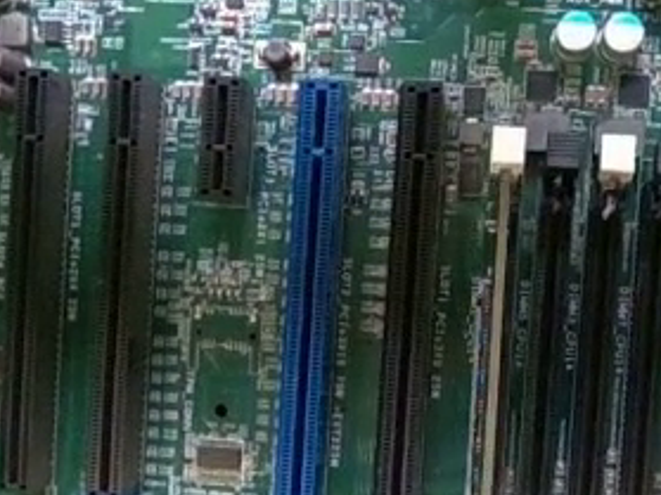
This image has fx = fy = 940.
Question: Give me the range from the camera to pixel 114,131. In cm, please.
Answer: 19.9 centimetres

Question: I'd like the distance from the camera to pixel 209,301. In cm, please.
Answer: 20.3 centimetres

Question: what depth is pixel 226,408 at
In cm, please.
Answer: 20.0 centimetres

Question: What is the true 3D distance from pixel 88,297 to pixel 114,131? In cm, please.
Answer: 3.7 centimetres

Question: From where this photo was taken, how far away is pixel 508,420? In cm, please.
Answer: 18.8 centimetres

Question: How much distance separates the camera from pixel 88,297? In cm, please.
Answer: 20.8 centimetres

